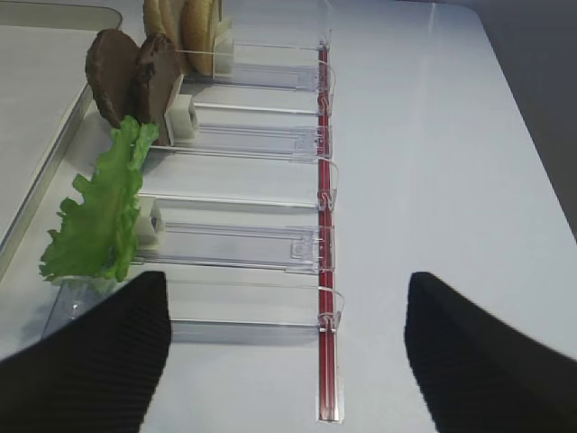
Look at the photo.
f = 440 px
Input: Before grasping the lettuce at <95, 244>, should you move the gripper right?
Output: No.
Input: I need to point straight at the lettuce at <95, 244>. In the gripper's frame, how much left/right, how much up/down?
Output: Left 4.2in; down 1.7in.
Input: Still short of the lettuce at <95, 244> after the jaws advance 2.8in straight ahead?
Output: Yes.
